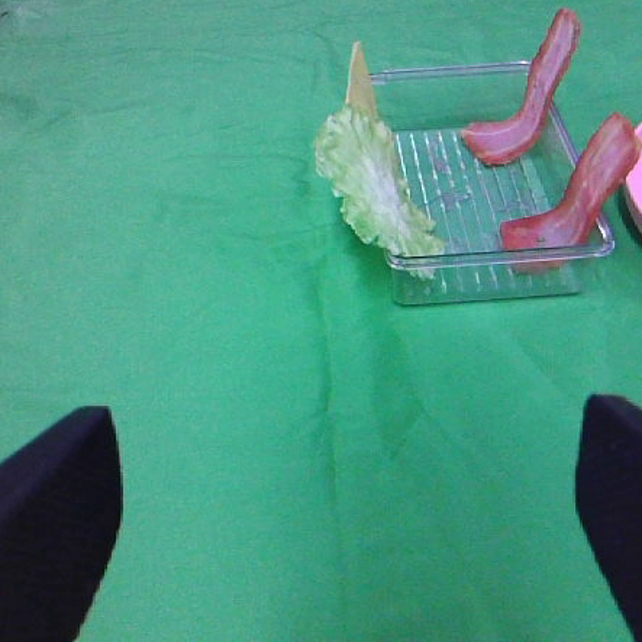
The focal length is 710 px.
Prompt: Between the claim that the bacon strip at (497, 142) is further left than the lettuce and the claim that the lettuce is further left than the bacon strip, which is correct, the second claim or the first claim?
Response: The second claim.

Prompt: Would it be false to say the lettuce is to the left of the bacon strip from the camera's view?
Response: No.

